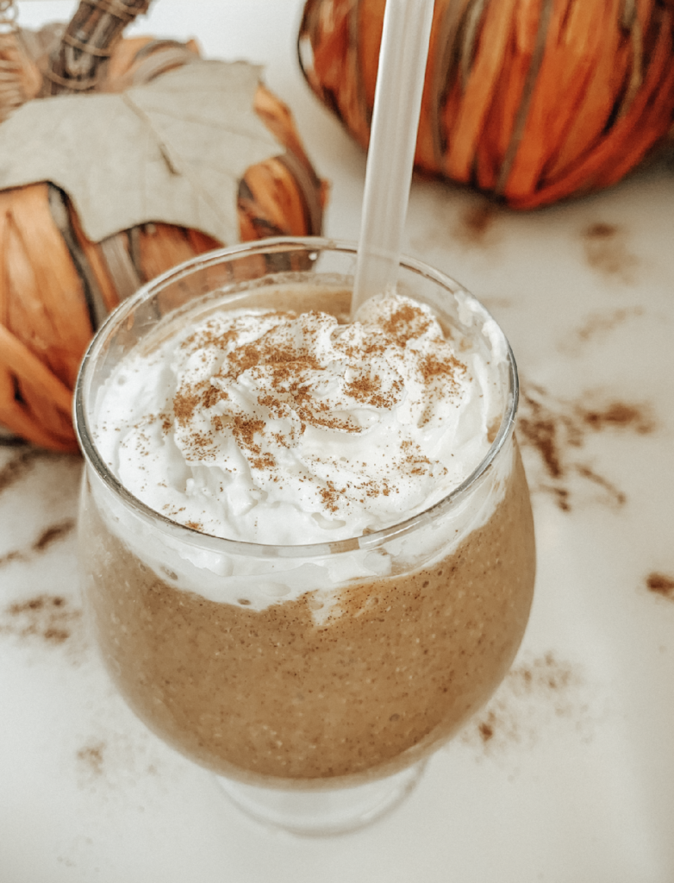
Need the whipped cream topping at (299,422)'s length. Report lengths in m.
Maybe 0.072 meters.
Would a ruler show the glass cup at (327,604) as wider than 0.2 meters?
No
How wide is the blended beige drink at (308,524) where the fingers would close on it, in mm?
About 80 millimeters across.
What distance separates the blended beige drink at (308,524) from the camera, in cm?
About 22.0 centimeters from the camera.
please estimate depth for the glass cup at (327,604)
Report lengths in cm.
Roughly 22.1 centimeters.
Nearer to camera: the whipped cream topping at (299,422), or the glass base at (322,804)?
The whipped cream topping, it seems.
